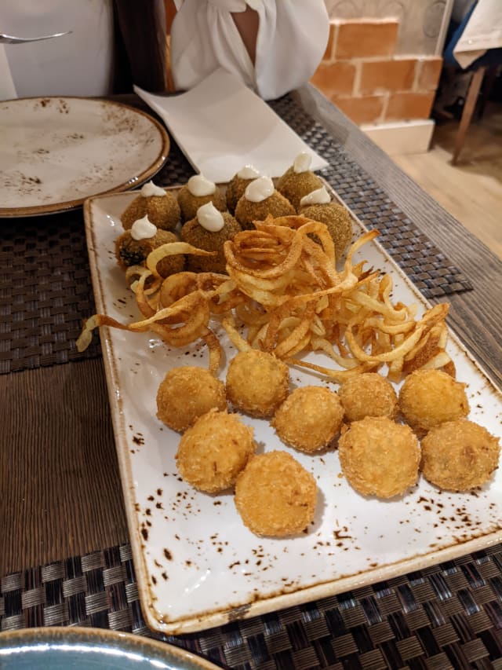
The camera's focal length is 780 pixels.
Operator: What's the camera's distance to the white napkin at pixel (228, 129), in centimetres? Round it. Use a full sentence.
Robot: The estimated depth of the white napkin at pixel (228, 129) from the camera is 68 centimetres.
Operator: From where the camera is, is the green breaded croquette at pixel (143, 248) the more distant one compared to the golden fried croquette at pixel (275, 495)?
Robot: yes
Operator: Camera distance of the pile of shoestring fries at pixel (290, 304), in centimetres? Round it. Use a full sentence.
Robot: The z-distance from the camera to the pile of shoestring fries at pixel (290, 304) is 46 centimetres.
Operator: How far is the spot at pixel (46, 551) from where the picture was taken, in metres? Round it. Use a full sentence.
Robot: Relative to the camera, the spot at pixel (46, 551) sits at a depth of 0.39 metres.
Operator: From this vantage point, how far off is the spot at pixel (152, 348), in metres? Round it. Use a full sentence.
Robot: The distance from the camera to the spot at pixel (152, 348) is 0.47 metres.
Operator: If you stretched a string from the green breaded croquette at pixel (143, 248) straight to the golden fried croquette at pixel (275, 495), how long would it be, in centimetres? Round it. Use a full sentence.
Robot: Measured point to point, the green breaded croquette at pixel (143, 248) and the golden fried croquette at pixel (275, 495) are 19 centimetres apart.
